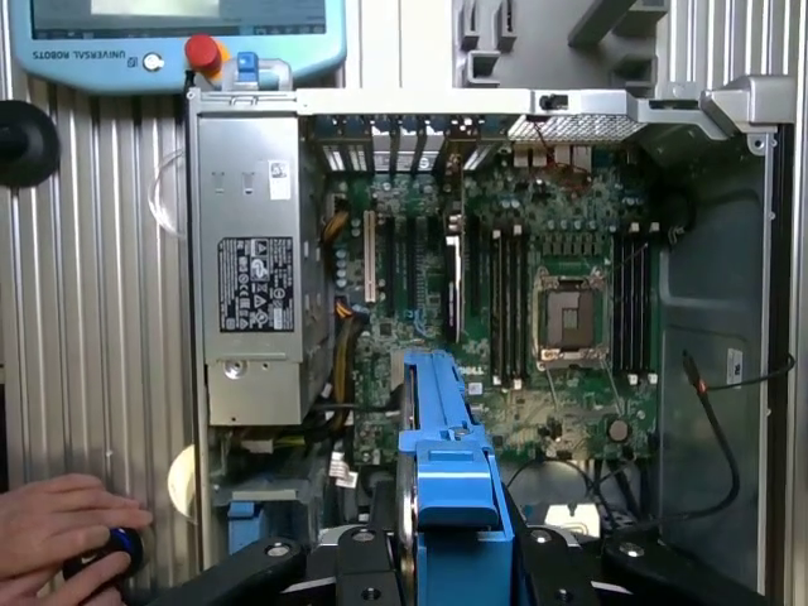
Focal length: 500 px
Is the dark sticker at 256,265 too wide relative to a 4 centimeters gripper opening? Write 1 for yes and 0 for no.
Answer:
1
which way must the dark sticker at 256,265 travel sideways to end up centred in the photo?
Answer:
Right.
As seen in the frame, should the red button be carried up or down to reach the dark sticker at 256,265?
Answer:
Down.
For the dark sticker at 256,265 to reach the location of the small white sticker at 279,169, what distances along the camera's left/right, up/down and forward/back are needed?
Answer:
Right: 1.6 centimeters; up: 6.4 centimeters; back: 0.3 centimeters.
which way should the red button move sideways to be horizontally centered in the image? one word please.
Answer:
Right.
